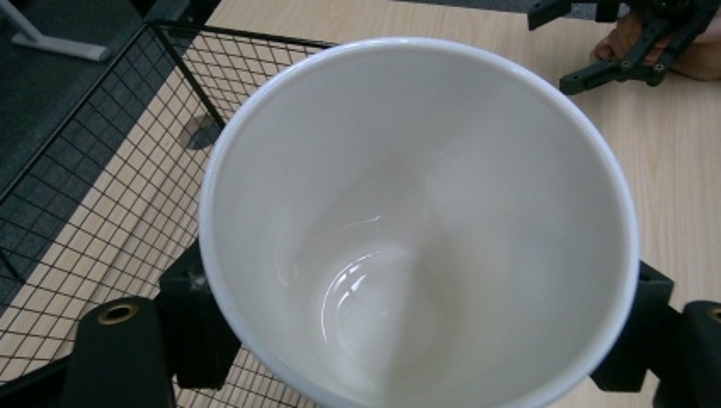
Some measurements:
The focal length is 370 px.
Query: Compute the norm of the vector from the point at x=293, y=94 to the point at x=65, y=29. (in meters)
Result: Roughly 2.217 meters.
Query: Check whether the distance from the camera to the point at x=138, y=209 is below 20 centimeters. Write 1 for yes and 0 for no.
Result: 0
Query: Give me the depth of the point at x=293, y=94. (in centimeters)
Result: 6.7 centimeters.
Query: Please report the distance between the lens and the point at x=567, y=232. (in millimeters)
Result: The depth is 63 millimeters.
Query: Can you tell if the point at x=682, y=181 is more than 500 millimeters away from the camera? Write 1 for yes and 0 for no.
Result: 0
